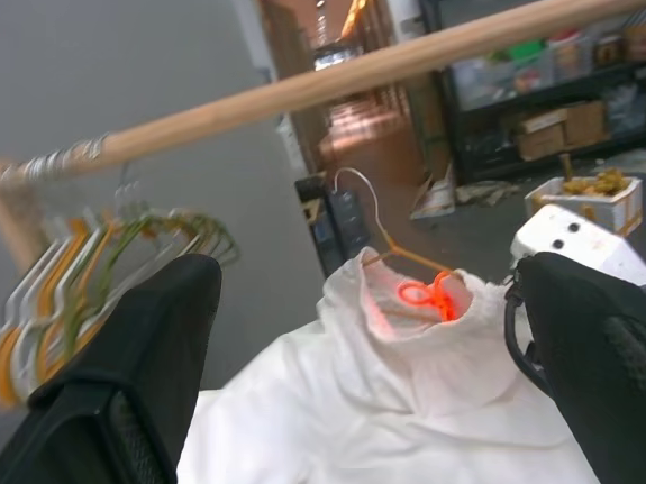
The 3D distance between pixel (x=552, y=290) and pixel (x=185, y=277) comes to 7cm.
From pixel (x=471, y=335) to pixel (x=188, y=302) it is 26cm.
The z-distance from the camera to pixel (x=185, y=277) is 9cm.
The z-distance from the camera to pixel (x=138, y=312) is 7cm.
Seen from the camera, pixel (x=616, y=320) lies at a depth of 7cm.
The estimated depth of pixel (x=552, y=290) from the camera is 9cm.
